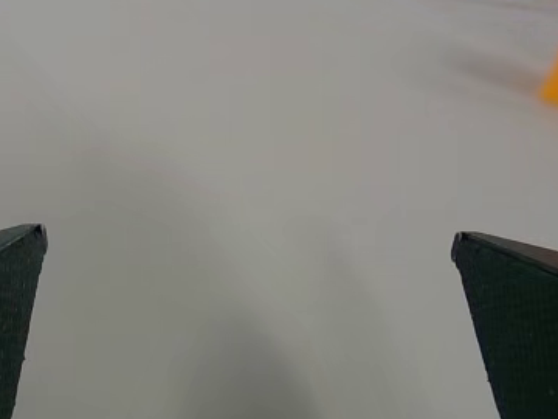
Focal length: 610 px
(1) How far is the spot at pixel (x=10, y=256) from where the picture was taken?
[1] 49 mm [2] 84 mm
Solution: 2
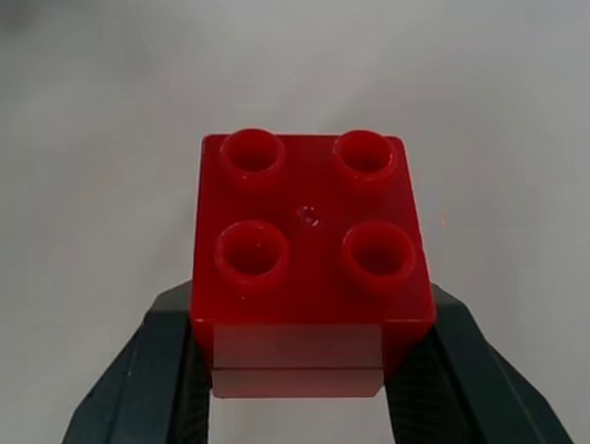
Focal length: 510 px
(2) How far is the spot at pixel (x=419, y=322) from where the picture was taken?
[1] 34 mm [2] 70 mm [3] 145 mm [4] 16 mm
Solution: 2
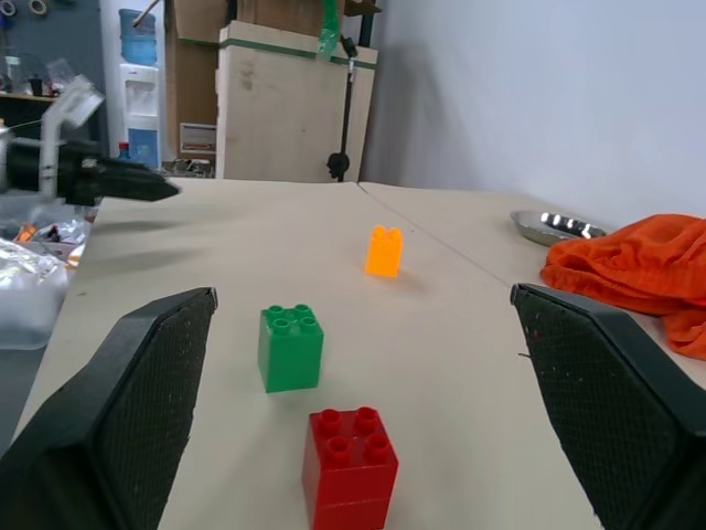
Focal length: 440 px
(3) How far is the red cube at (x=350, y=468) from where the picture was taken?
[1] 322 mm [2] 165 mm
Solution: 2
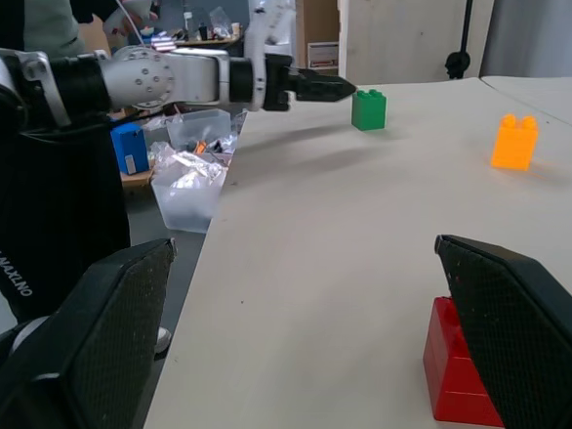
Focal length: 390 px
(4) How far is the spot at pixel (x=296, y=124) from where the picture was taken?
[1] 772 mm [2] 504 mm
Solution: 2
